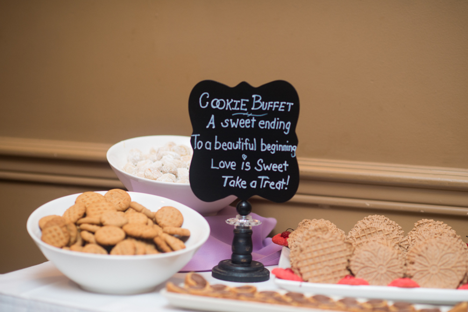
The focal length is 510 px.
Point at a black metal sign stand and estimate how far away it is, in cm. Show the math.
Position in the image: (241, 250)
Edges: (240, 282), (243, 200)
Span in the image = √((243 − 240)² + (282 − 200)²) = 82 px
True span ≈ 15.7 cm
Depth = focal length × true span / span in the image = 510 × 15.7 / 82 = 97.6 cm
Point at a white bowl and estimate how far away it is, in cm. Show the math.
Position in the image: (120, 266)
Edges: (43, 253), (206, 240)
Span in the image = √((206 − 43)² + (253 − 240)²) = 164 px
True span ≈ 26.7 cm
Depth = focal length × true span / span in the image = 510 × 26.7 / 164 = 83.0 cm
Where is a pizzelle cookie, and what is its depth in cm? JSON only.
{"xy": [438, 262], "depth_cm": 87.8}
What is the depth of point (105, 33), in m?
1.405
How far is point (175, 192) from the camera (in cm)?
104.9
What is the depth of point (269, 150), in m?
0.964
